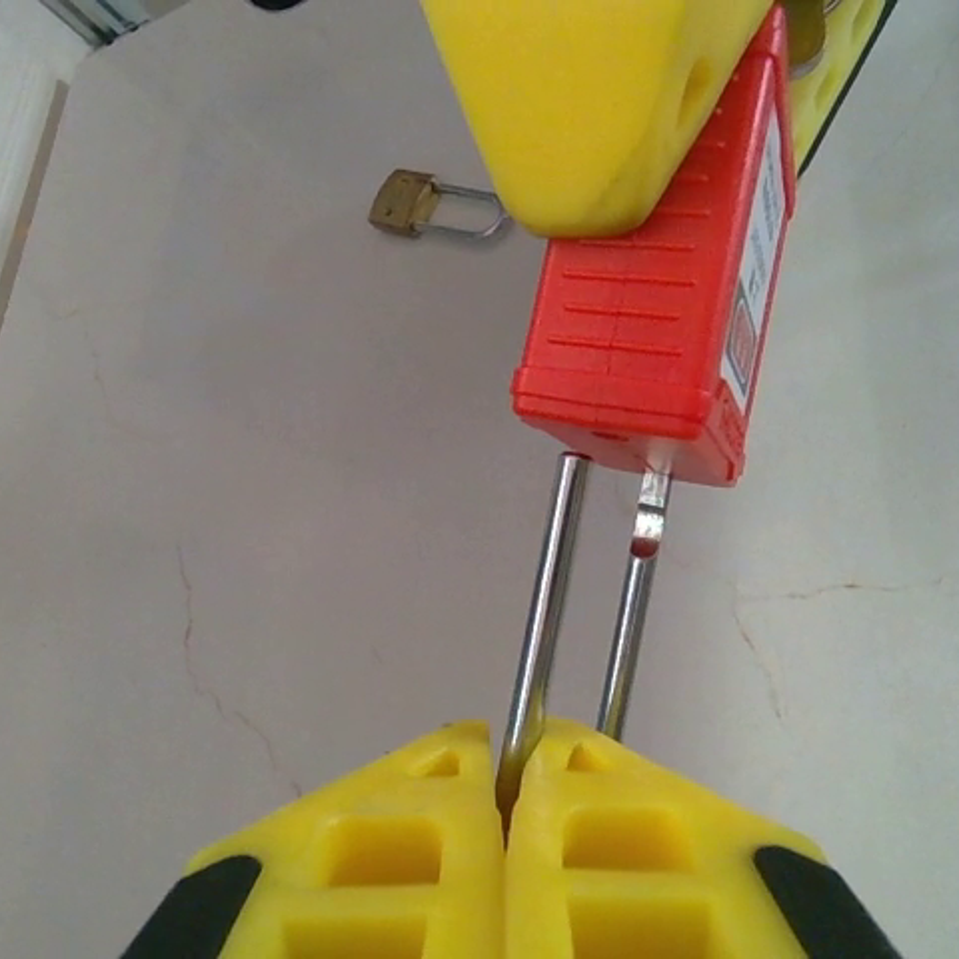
A person faces the camera. To push the small brass padlock at (406, 200) toward the red block-shaped plastic padlock at (638, 370), which way should they slide it, their right or left? left
Turned a quarter turn counterclockwise, would the small brass padlock at (406, 200) sit above the red block-shaped plastic padlock at (638, 370) in the picture? no
